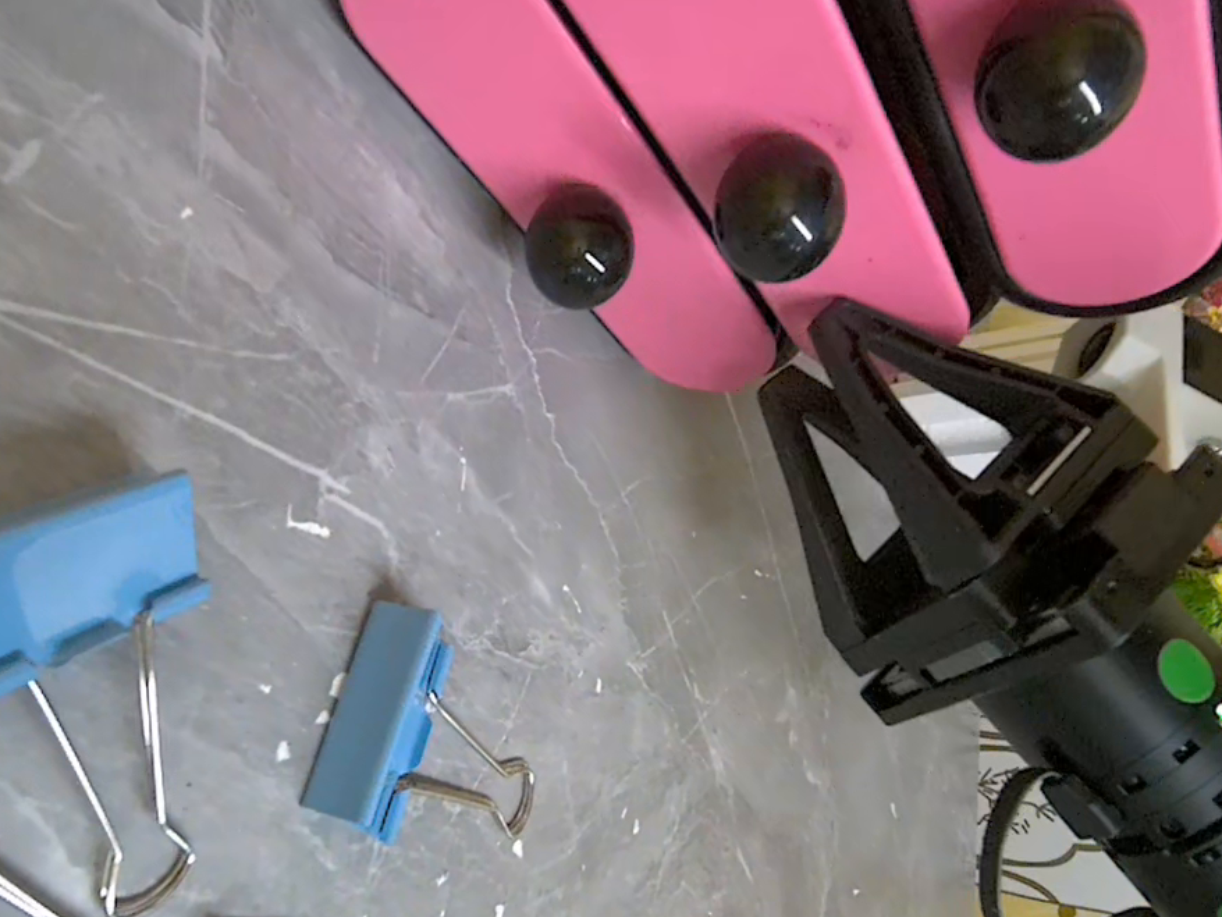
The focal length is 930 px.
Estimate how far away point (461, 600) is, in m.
0.265
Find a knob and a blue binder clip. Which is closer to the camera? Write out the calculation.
Knob: pixel (1066, 53), depth ≈ 18.0 cm
Blue binder clip: pixel (398, 668), depth ≈ 22.9 cm
Depths: 18.0 < 22.9
Closer to the camera: knob
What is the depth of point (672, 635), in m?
0.356
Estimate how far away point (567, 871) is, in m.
0.299
